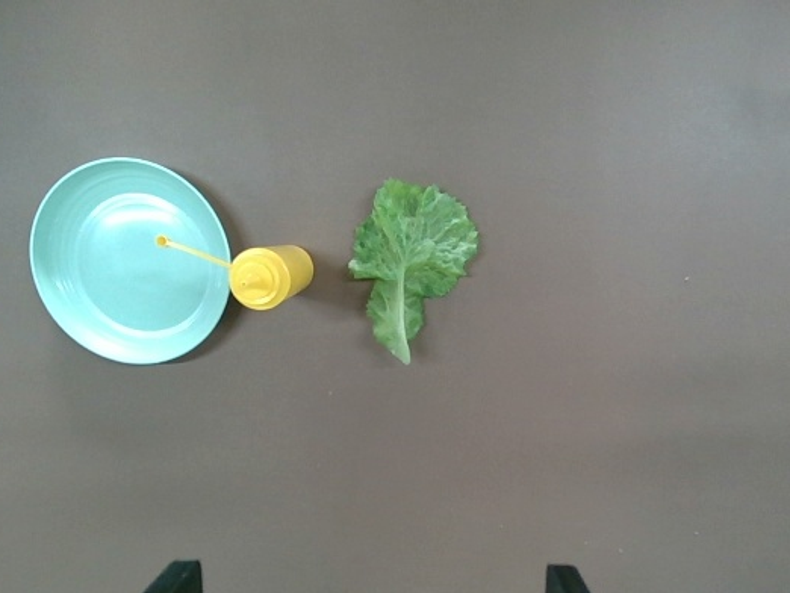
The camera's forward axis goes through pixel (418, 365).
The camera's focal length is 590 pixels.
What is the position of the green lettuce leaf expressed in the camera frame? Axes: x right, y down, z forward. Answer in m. [-0.006, -0.100, 0.567]
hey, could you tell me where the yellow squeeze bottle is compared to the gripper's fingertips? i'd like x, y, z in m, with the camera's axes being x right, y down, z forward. [-0.103, -0.127, 0.280]
